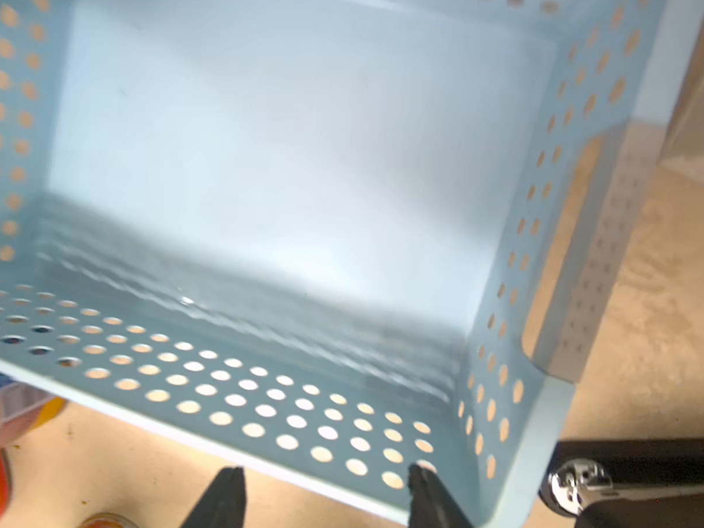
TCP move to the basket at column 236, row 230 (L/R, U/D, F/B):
Left by 0.054 meters, up by 0.005 meters and forward by 0.154 meters.
